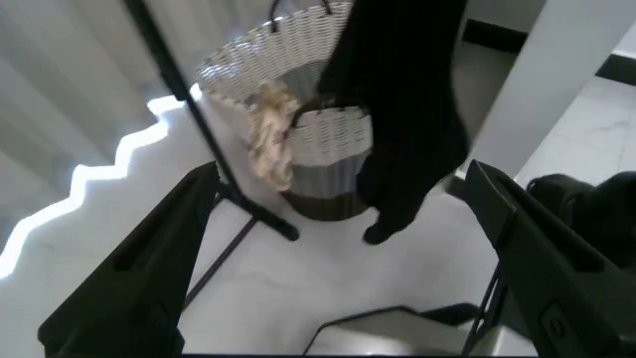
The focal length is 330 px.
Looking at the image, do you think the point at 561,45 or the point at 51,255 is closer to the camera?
the point at 561,45

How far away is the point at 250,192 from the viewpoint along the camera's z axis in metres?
1.030

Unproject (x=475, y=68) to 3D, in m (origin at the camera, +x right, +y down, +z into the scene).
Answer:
(0.648, -0.456, 1.307)

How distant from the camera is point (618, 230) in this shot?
0.314 metres

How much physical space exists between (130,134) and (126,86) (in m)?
0.186

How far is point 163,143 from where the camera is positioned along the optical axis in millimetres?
1170

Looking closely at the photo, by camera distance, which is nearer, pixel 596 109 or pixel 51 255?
pixel 51 255

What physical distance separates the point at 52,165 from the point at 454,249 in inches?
48.79

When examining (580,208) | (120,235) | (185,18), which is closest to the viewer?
(580,208)

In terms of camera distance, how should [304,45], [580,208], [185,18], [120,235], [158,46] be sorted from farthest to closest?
1. [185,18]
2. [120,235]
3. [304,45]
4. [158,46]
5. [580,208]

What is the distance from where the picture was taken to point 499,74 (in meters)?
1.289

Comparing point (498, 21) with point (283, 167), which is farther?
point (498, 21)

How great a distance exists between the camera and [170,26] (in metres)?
1.136

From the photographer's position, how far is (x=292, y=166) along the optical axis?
26.92 inches

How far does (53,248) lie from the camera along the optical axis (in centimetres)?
95.3

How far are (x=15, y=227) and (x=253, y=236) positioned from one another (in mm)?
754

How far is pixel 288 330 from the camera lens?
799 millimetres

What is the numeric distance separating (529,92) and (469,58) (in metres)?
0.802

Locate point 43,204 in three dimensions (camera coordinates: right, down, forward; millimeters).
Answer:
(-874, 76, 1030)

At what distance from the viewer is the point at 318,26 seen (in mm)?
778

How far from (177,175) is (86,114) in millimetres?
331

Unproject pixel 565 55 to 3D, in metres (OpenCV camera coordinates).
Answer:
(0.431, -0.216, 0.554)

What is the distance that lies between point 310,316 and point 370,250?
239 mm
